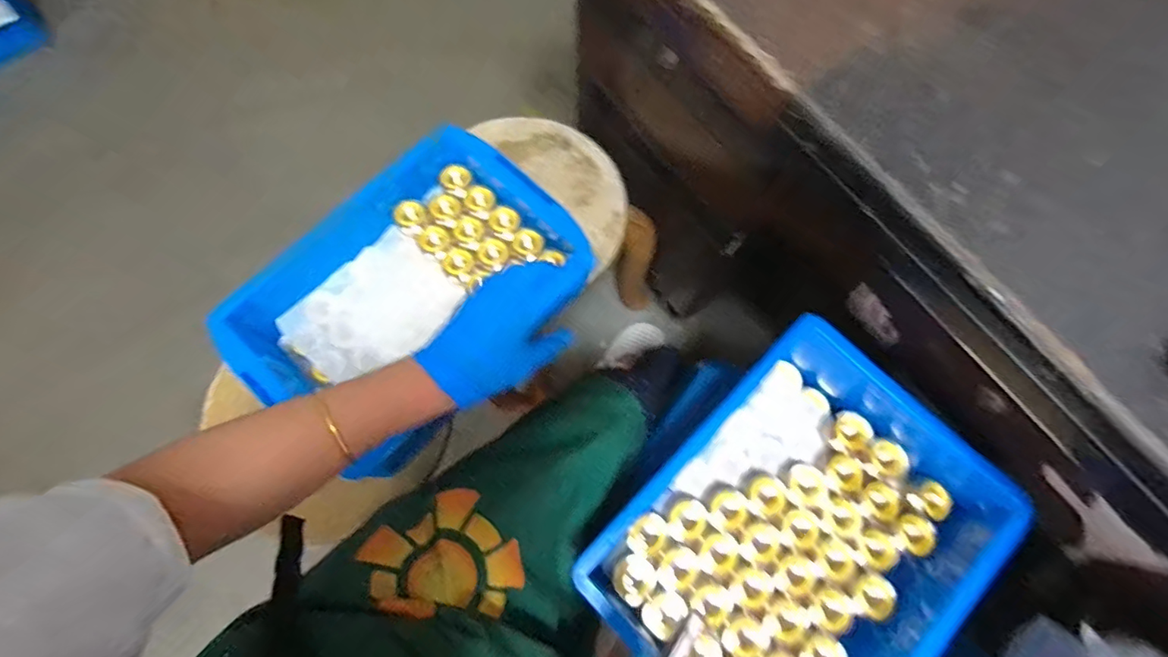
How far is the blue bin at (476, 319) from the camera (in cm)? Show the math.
Edge pixels: (265, 405), (538, 184)
Physical size ≈ 40.2 cm
Apparent size = √((538 - 265)² + (405 - 184)²) = 351 px
Focal length ≈ 530 px
Distance from the camera = focal length × physical size / apparent size = 530 × 40.2 / 351 = 60.7 cm
